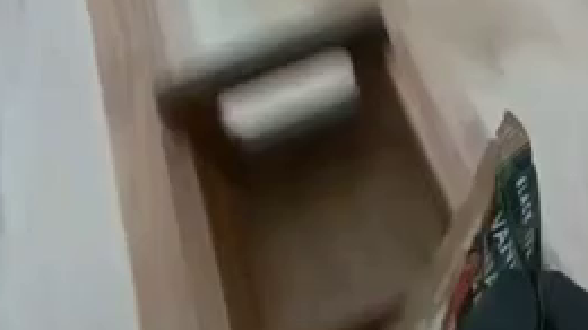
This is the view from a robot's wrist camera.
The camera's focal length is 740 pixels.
lens-to-pixel (568, 48) distance: 0.262 m
pixel (89, 75) / pixel (148, 179) distance: 0.067 m
pixel (89, 75) camera depth: 0.333 m
pixel (139, 127) camera depth: 0.308 m
camera proximity pixel (21, 179) vs pixel (353, 102): pixel (353, 102)
